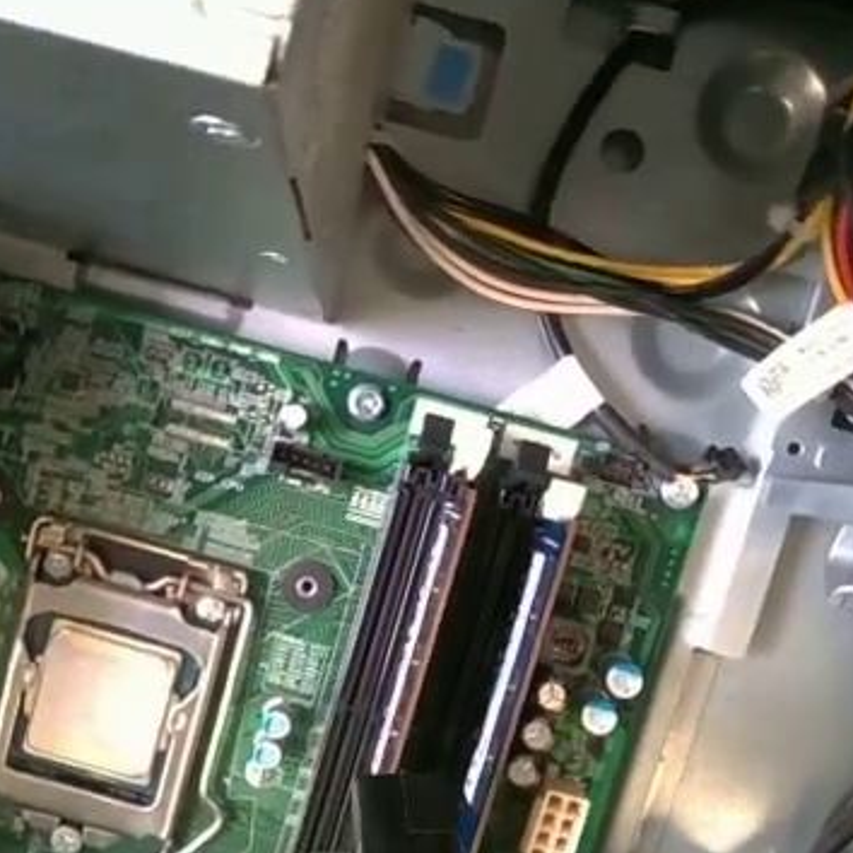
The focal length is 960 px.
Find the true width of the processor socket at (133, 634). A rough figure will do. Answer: 5 cm
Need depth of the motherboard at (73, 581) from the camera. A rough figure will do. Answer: 21 cm
